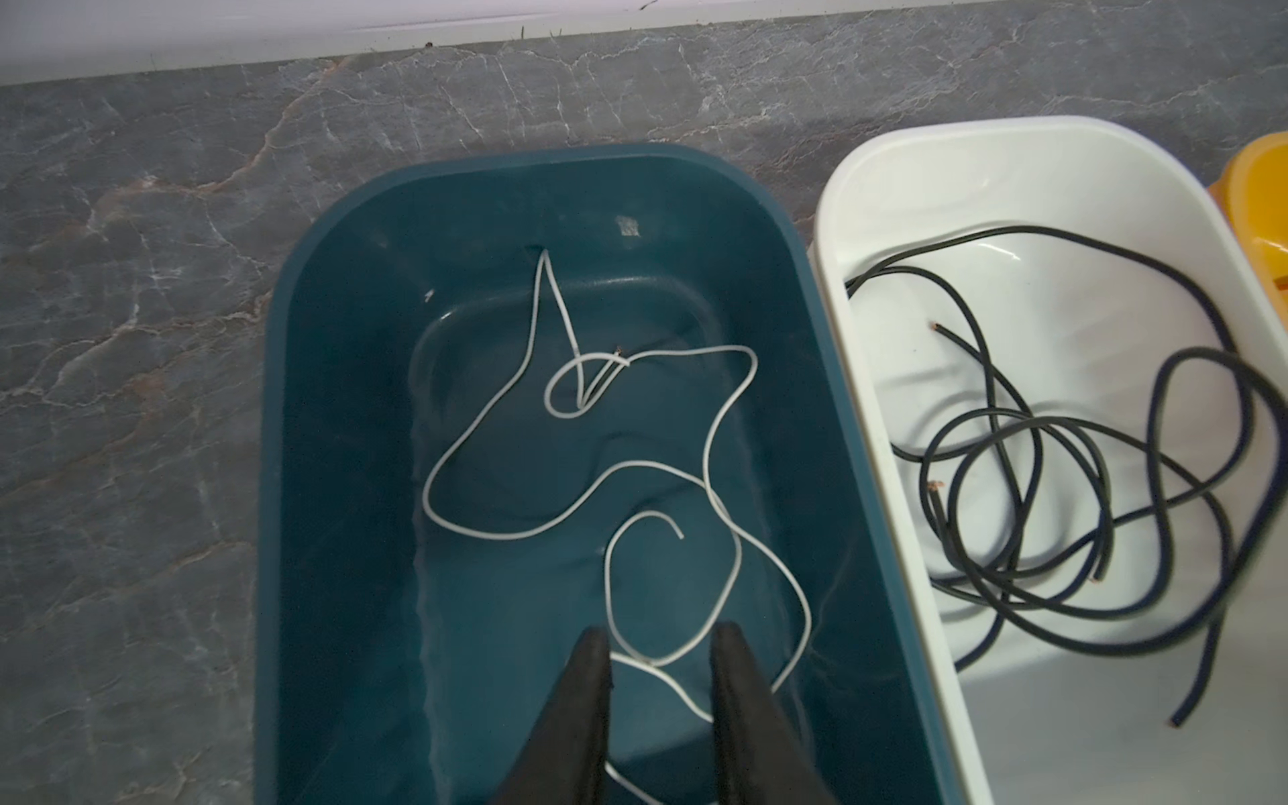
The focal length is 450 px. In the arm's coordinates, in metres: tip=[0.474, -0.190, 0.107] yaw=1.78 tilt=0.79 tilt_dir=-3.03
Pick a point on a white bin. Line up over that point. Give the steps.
White bin: pixel (1084, 320)
Where the gripper would land: (627, 611)
Offset right in the image ~ 0.211 m
Offset up in the image ~ 0.114 m
Image right, in the arm's axes = (cos(yaw), sin(yaw)) = (cos(1.78), sin(1.78)) = (-0.208, 0.978)
Image up, in the arm's axes = (-sin(yaw), cos(yaw)) = (-0.978, -0.208)
Move = offset right * image right + offset up * image up = 0.211 * (-0.208, 0.978) + 0.114 * (-0.978, -0.208) = (-0.155, 0.183) m
New position = tip + move = (0.474, -0.190) + (-0.155, 0.183) = (0.319, -0.007) m
Length of the move = sqrt((-0.155)**2 + 0.183**2) = 0.240 m
Lined up before the move (within 0.02 m)? 0.240 >= 0.02, so no
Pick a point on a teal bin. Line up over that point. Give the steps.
Teal bin: pixel (422, 627)
Where the gripper would land: (627, 611)
Offset right in the image ~ -0.074 m
Offset up in the image ~ -0.004 m
Image right, in the arm's axes = (cos(yaw), sin(yaw)) = (cos(1.78), sin(1.78)) = (-0.208, 0.978)
Image up, in the arm's axes = (-sin(yaw), cos(yaw)) = (-0.978, -0.208)
Move = offset right * image right + offset up * image up = -0.074 * (-0.208, 0.978) + (-0.004) * (-0.978, -0.208) = (0.019, -0.072) m
New position = tip + move = (0.474, -0.190) + (0.019, -0.072) = (0.493, -0.262) m
Length of the move = sqrt(0.019**2 + (-0.072)**2) = 0.074 m
Lined up before the move (within 0.02 m)? 0.074 >= 0.02, so no
